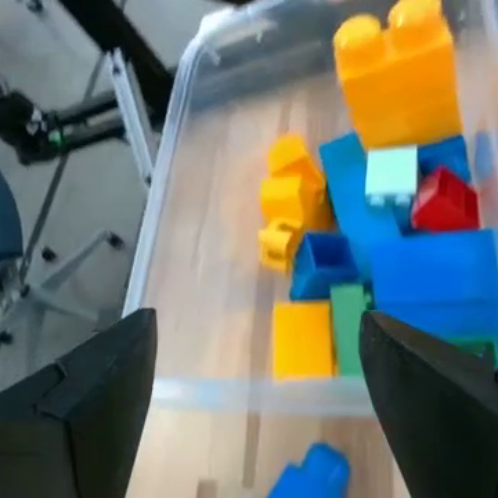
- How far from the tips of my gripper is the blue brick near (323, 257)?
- 19.4 centimeters
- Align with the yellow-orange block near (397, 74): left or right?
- right
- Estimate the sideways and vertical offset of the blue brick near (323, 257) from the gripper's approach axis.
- right by 5.8 centimeters and down by 5.2 centimeters
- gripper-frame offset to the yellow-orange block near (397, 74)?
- right by 9.6 centimeters, up by 6.1 centimeters and forward by 18.9 centimeters
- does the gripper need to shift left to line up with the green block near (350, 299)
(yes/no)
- no
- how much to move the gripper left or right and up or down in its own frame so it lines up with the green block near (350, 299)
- right by 6.7 centimeters and down by 6.3 centimeters
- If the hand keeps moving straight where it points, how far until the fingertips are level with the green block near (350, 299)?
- 14.0 centimeters
